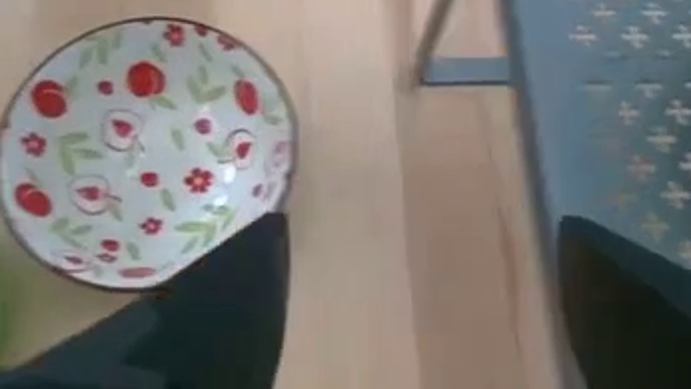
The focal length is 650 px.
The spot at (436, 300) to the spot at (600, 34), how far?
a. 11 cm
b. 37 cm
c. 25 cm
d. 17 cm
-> d
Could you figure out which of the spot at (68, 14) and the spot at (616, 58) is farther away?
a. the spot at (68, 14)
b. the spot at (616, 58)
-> a
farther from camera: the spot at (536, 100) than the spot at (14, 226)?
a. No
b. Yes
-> a
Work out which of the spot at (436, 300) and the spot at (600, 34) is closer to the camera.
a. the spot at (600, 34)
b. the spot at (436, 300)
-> a
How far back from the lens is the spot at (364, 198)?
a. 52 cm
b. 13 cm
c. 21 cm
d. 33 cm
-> d
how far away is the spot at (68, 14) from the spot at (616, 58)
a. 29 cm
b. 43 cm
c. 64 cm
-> a
